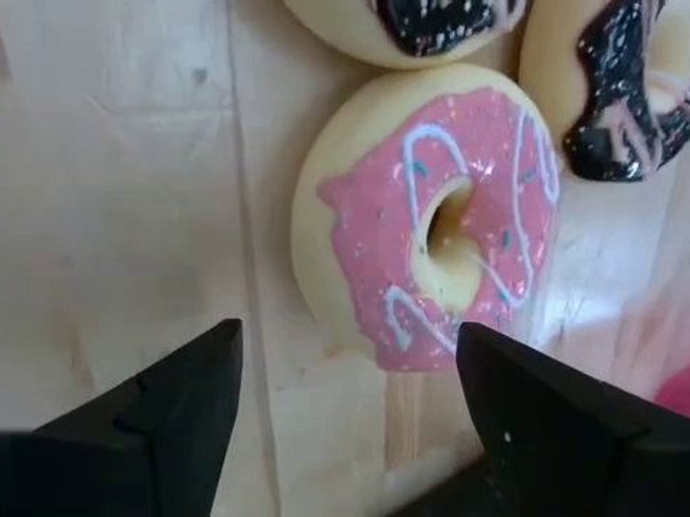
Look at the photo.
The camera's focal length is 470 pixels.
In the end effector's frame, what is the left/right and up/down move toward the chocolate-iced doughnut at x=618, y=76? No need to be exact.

Aligning the claw with the chocolate-iced doughnut at x=618, y=76 in the gripper frame takes 0.08 metres right and 0.06 metres up.

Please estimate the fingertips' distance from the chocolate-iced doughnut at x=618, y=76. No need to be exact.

Distance from the claw tips to the chocolate-iced doughnut at x=618, y=76 is estimated at 0.10 metres.

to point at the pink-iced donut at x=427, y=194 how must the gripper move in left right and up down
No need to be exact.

Relative to where the gripper currently aims, the pink-iced donut at x=427, y=194 lies 0.02 metres right and 0.03 metres up.

